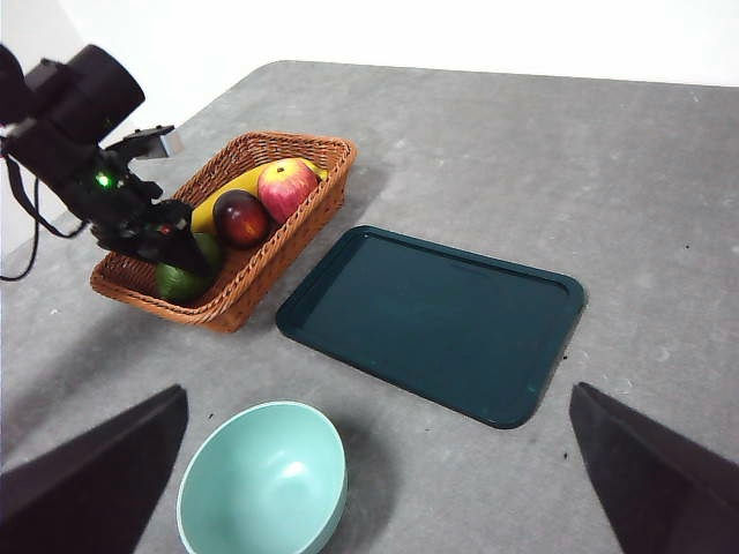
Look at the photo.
Query: What's the approach distance from the fingertips to the dark green tray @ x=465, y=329? A rough figure will do.
Result: 32cm in the pointing direction.
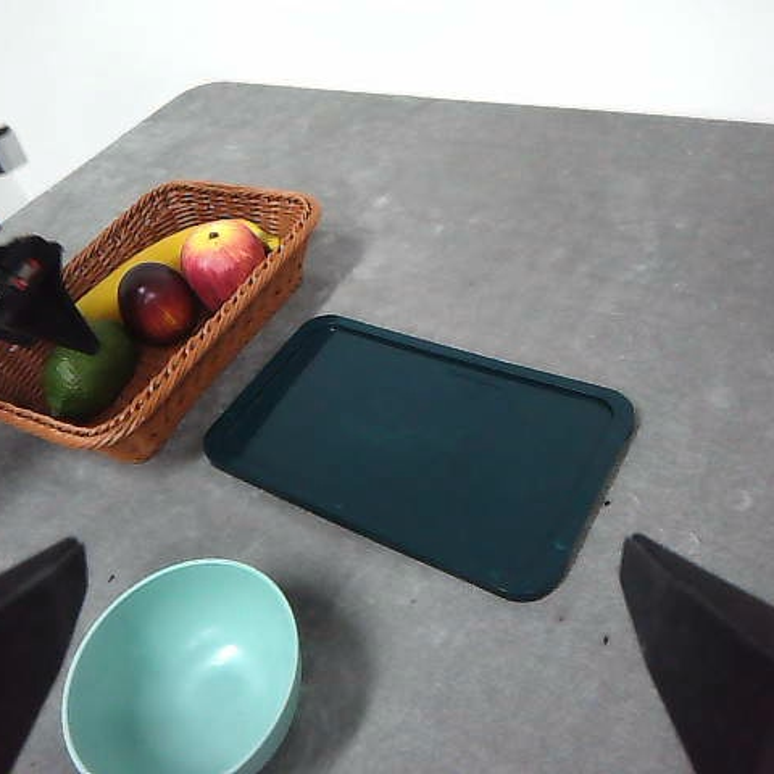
Query: What's the approach distance from the fingertips to the dark green tray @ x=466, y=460? A rough figure will do.
Result: 32cm in the pointing direction.
